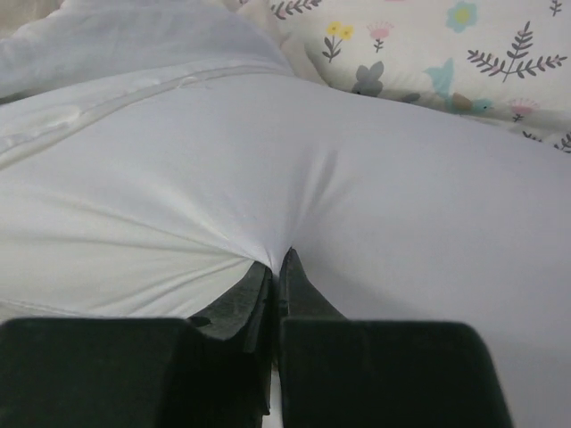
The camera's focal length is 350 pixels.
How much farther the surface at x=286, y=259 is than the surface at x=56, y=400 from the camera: 98 mm.
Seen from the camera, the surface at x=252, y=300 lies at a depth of 88 mm.
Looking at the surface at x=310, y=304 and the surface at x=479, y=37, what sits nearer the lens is the surface at x=310, y=304.
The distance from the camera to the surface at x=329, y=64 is 370 mm.
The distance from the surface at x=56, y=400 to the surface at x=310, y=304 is 61 mm.
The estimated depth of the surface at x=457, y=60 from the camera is 330 mm.
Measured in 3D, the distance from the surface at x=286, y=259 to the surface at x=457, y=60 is 303 mm.
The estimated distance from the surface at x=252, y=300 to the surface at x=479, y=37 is 349 mm.
